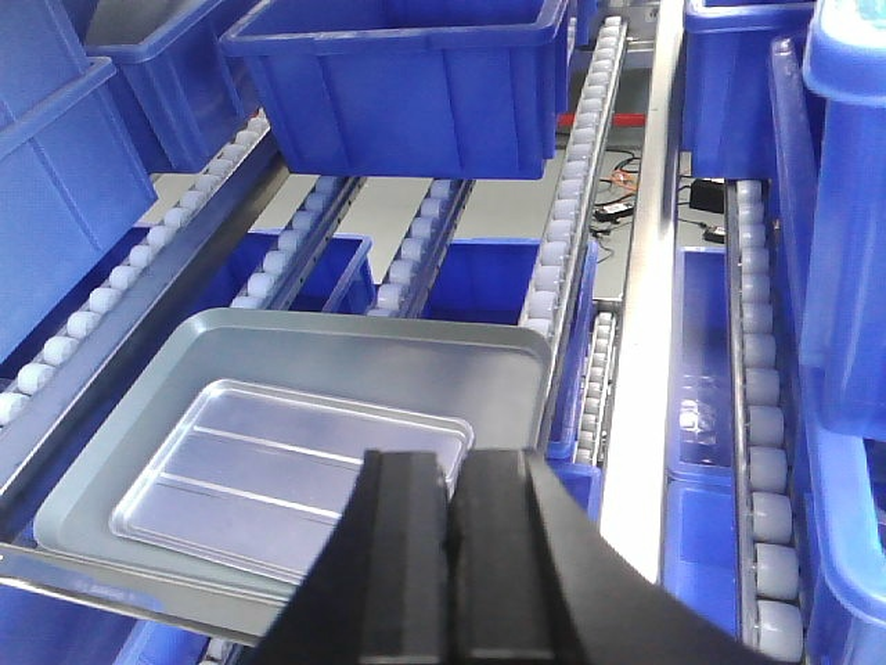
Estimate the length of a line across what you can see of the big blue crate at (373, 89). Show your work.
Physical size ≈ 33.8 cm
Opposite edges: (258, 89), (565, 89)
Apparent size = 565 − 258 = 307 px
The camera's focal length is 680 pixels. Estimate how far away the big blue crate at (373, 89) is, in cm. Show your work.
Depth = focal length × physical size ÷ apparent size = 680 × 33.8 ÷ 307 = 74.9 cm
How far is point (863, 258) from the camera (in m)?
0.235
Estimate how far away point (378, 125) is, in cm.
74.5
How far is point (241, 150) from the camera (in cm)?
86.2
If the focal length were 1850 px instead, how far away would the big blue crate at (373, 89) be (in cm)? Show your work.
Depth = focal length × physical size ÷ apparent size = 1850 × 33.8 ÷ 307 = 203.7 cm
